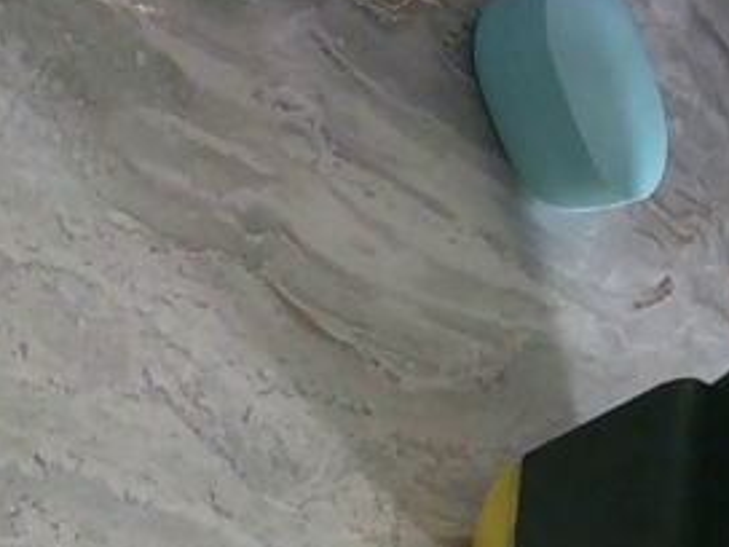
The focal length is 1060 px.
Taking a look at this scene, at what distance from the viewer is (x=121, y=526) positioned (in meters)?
0.174

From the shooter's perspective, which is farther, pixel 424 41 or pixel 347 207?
pixel 424 41

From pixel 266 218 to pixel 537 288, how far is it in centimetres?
8.9

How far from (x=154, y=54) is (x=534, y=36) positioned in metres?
0.094

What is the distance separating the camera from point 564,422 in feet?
0.891

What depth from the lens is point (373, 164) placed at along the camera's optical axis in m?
0.234

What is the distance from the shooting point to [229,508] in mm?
191

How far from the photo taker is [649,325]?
0.308 meters

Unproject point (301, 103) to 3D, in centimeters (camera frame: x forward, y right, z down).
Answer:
(22.0, -1.3, -3.4)

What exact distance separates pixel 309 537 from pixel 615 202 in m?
0.114

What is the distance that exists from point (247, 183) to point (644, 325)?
0.146m

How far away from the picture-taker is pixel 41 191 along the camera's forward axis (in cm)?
17.3

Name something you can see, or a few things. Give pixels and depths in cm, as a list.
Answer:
- closed blue oval case [572, 84]: 24.8 cm

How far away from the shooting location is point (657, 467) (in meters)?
0.184

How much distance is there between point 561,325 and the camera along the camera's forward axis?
27.6 cm

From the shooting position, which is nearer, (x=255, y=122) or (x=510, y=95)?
(x=255, y=122)

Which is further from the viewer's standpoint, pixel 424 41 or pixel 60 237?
pixel 424 41

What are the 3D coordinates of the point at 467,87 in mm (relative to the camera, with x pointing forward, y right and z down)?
(262, 24, -44)
